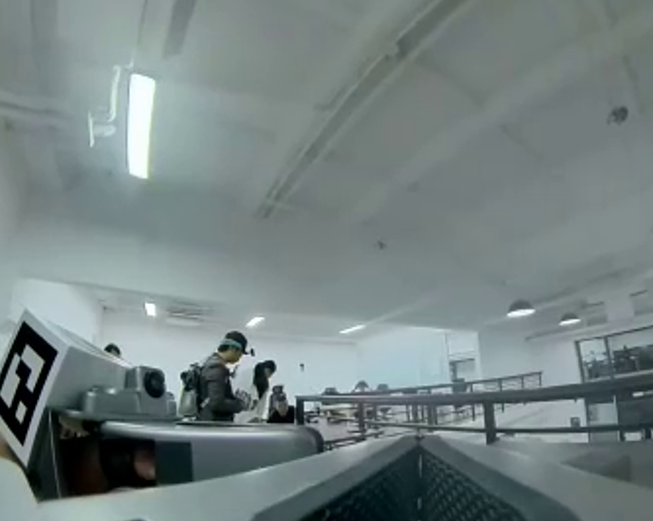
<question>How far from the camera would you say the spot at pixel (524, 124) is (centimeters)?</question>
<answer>Looks like 258.9 cm.</answer>
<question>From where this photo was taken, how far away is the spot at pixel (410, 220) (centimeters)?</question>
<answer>Estimated at 441.8 cm.</answer>
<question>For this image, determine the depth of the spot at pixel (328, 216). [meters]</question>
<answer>4.499 m from the camera.</answer>
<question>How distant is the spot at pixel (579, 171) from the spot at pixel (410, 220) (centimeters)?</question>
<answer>About 252.0 cm.</answer>
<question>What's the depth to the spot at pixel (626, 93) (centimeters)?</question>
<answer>I'd say 184.0 cm.</answer>
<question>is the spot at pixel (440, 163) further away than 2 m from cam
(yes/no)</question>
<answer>yes</answer>
